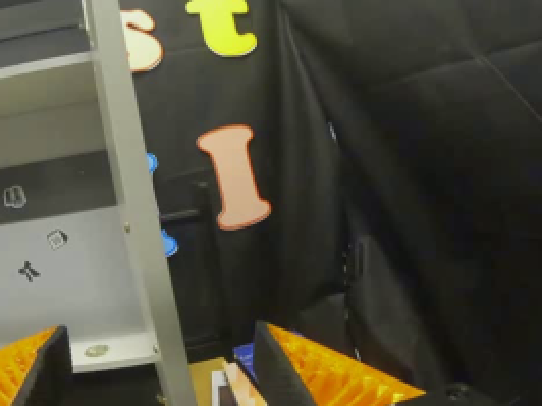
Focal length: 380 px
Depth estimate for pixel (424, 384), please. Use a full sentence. Measured from the camera, pixel (424, 384) is 858 mm away.
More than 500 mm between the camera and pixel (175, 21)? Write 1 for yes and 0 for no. 1
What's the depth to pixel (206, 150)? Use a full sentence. Pixel (206, 150) is at a depth of 983 mm.
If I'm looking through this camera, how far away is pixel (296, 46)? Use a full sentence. Pixel (296, 46) lies at roughly 1081 mm from the camera.
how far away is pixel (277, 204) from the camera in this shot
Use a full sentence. The distance between the lens and pixel (277, 204) is 1094 mm.
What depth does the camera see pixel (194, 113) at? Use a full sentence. The camera sees pixel (194, 113) at a depth of 971 mm.
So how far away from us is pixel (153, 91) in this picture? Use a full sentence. The scene depth at pixel (153, 91) is 919 mm.
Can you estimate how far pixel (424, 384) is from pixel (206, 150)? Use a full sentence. From pixel (206, 150) to pixel (424, 384) it is 969 mm.
